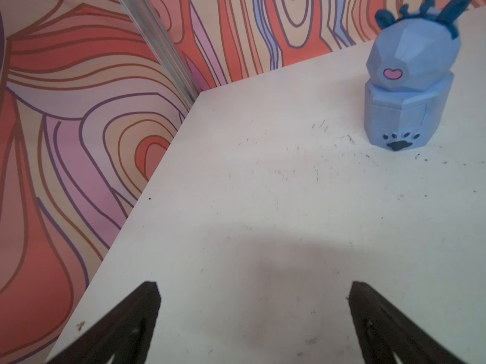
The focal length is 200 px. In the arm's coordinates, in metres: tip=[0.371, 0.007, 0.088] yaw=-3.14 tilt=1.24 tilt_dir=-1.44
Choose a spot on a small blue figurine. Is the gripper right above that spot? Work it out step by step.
Small blue figurine: at (416, 46)
Spot straight below the gripper: (293, 325)
Offset right in the picture ≈ 0.128 m
Offset up in the picture ≈ 0.132 m
Picture right, in the arm's axes = (cos(yaw), sin(yaw)) = (cos(-3.14), sin(-3.14)) = (-1.000, -0.002)
Picture up, in the arm's axes = (-sin(yaw), cos(yaw)) = (0.002, -1.000)
Move = offset right × picture right + offset up × picture up = 0.128 × (-1.000, -0.002) + 0.132 × (0.002, -1.000) = (-0.128, -0.132) m
Goal = tip + move = (0.371, 0.007) + (-0.128, -0.132) = (0.243, -0.125) m
Distance to move = √((-0.128)² + (-0.132)²) = 0.184 m
Lined up (within 0.02 m)? 0.184 ≥ 0.02, so no
